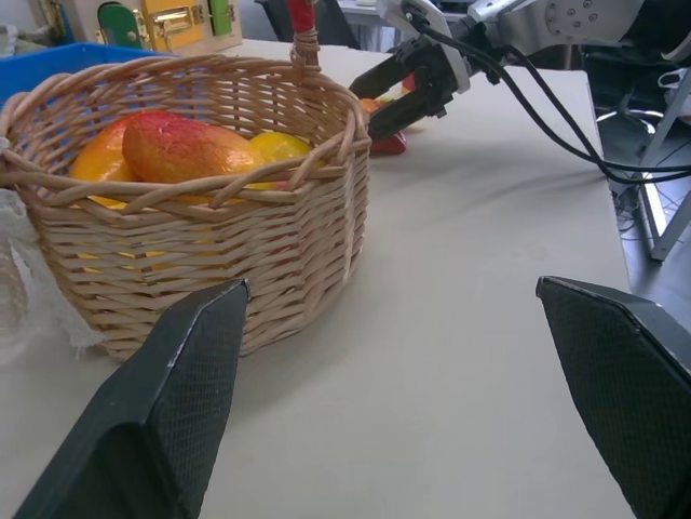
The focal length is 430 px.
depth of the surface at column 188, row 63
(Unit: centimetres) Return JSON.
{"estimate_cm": 29.4}
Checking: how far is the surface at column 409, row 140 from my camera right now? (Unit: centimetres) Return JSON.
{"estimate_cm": 44.3}
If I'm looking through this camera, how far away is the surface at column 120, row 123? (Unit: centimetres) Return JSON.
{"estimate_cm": 26.1}
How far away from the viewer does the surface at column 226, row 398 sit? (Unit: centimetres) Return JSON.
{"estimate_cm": 8.2}
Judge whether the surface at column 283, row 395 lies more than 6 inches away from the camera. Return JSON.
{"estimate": true}
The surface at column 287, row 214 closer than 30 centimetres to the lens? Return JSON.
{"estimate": true}
